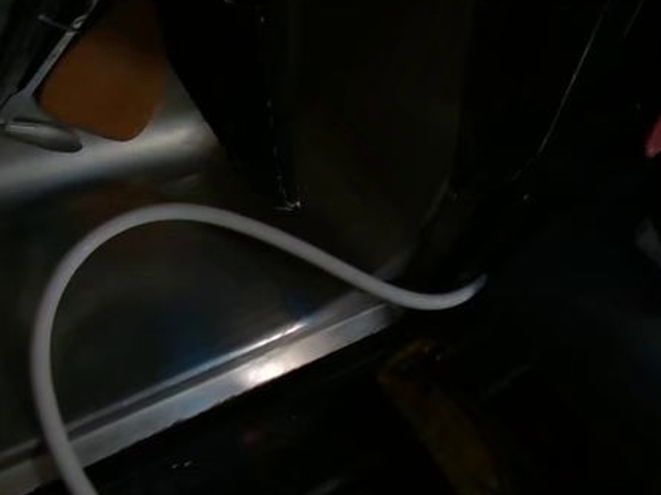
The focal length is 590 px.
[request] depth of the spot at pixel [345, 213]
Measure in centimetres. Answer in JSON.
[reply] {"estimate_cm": 44.3}
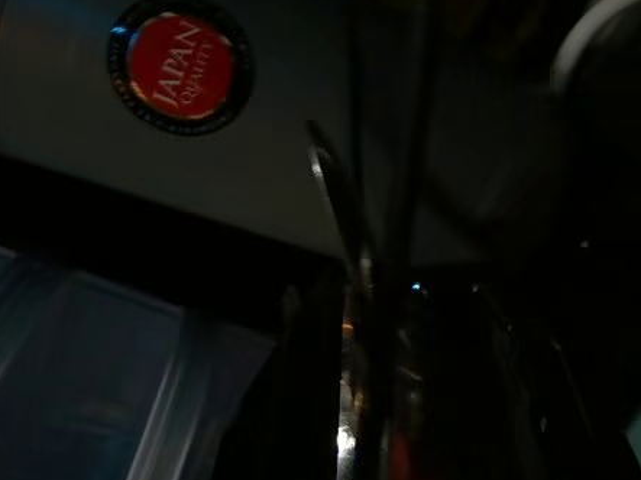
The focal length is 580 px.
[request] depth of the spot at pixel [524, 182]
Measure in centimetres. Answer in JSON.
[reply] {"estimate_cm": 24.1}
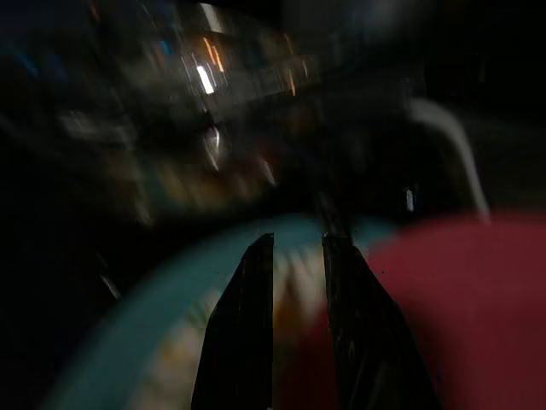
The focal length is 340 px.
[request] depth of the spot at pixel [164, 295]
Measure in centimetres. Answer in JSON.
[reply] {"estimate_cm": 15.4}
